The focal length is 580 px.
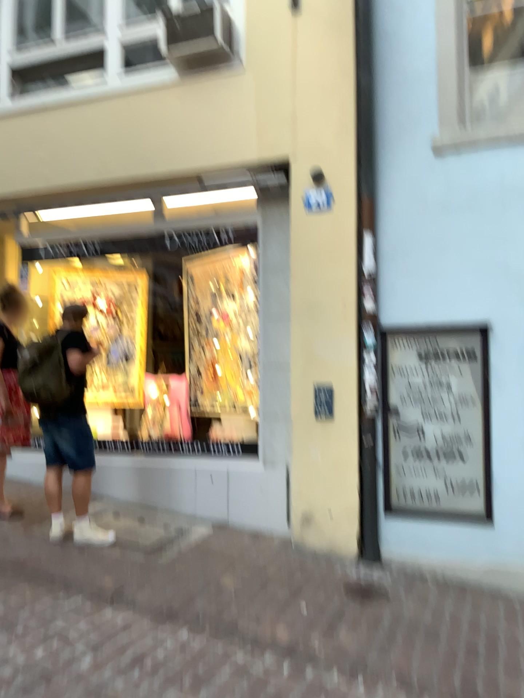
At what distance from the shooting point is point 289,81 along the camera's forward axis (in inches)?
180

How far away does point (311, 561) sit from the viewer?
420cm

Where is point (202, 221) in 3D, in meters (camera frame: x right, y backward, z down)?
(-0.50, -4.89, -1.01)

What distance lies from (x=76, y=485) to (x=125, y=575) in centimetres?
78

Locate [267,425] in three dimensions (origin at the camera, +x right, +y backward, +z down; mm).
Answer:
(52, -4656, 672)

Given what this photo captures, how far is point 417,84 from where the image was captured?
14.3 ft

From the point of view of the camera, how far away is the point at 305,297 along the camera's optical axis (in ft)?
14.3

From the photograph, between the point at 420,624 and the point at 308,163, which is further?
the point at 308,163

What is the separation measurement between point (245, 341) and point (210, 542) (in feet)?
5.31

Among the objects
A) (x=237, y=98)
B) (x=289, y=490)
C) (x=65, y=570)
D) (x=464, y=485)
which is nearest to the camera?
(x=65, y=570)

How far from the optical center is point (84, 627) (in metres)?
2.99

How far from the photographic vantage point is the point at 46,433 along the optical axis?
4.11 meters

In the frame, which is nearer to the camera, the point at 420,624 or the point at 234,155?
the point at 420,624

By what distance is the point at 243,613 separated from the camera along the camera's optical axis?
337cm

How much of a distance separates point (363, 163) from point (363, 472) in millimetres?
2243

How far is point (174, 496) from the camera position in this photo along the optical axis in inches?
191

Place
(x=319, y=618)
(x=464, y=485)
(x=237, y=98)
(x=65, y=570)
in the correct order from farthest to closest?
(x=237, y=98)
(x=464, y=485)
(x=65, y=570)
(x=319, y=618)

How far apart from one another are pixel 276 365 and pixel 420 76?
2.44 m

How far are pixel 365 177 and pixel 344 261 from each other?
0.65 metres

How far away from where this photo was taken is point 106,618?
10.2 ft

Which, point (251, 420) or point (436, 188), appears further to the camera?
point (251, 420)

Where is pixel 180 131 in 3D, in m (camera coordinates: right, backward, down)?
(-0.66, -4.77, -1.73)

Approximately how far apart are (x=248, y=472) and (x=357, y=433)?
990 mm
